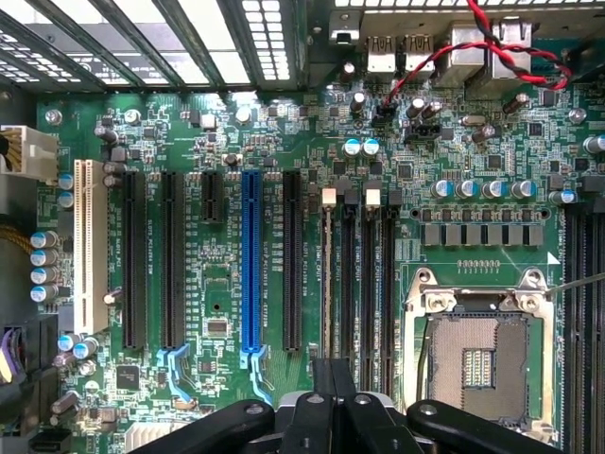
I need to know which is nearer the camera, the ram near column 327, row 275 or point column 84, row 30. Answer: point column 84, row 30
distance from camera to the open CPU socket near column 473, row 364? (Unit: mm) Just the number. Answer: 190
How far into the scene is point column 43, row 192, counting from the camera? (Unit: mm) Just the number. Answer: 194
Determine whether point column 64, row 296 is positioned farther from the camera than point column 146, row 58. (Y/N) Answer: Y
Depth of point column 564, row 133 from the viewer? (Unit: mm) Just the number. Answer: 189
